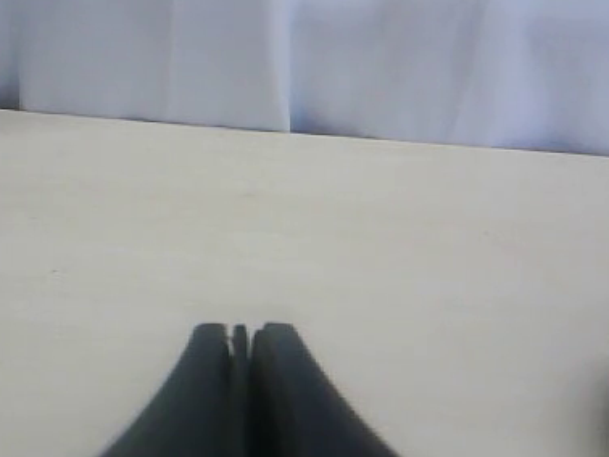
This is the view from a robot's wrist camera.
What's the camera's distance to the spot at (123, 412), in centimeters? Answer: 38.7 cm
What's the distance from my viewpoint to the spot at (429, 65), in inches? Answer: 26.2 in
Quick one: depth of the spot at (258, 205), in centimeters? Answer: 57.8 cm
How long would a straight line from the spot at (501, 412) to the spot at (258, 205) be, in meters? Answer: 0.241 m
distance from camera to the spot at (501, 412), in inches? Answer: 16.1 in
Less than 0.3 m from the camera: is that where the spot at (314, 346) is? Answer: No
